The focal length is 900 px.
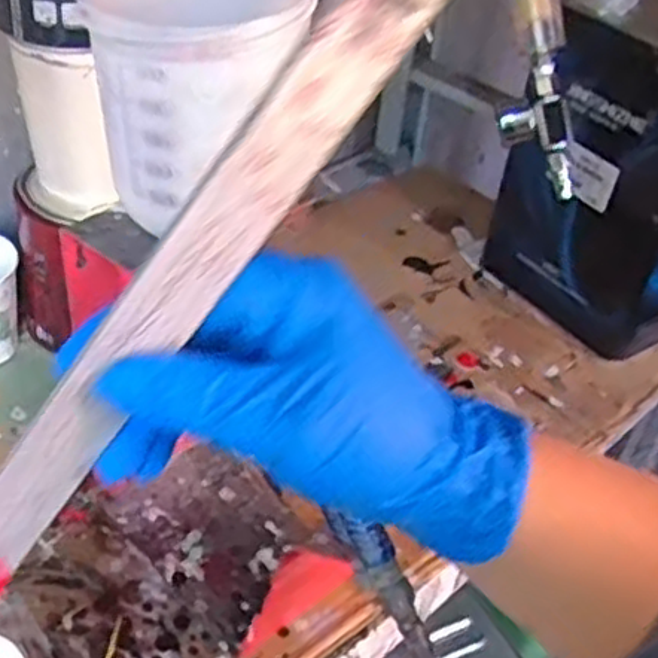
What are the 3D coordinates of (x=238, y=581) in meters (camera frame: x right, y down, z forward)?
(-0.057, 0.158, 0.562)

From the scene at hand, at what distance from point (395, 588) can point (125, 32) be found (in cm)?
28.8

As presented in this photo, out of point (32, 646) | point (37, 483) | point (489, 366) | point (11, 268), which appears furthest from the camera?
point (489, 366)

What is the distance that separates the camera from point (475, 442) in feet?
0.991

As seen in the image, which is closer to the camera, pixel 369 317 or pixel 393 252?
pixel 369 317

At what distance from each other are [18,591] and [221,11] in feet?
1.189

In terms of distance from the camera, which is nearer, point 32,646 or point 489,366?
point 32,646

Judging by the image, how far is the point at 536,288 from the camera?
2.661 feet

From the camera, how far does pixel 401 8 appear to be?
0.244 m

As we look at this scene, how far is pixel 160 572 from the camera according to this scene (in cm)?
56.1

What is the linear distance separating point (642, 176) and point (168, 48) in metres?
0.554

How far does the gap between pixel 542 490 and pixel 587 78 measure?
562 mm

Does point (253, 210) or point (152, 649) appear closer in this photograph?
point (253, 210)

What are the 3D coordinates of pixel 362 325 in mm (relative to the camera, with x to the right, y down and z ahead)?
(10, -1, 288)

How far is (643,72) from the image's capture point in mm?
739

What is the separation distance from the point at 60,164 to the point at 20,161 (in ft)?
0.295

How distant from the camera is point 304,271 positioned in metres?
0.279

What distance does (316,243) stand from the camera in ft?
2.814

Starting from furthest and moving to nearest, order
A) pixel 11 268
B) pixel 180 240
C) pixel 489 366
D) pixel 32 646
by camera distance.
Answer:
pixel 489 366, pixel 11 268, pixel 32 646, pixel 180 240

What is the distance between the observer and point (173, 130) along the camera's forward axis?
36.8 centimetres

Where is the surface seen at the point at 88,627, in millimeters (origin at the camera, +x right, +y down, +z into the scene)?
(-143, 177, 526)

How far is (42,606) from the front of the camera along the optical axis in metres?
0.533
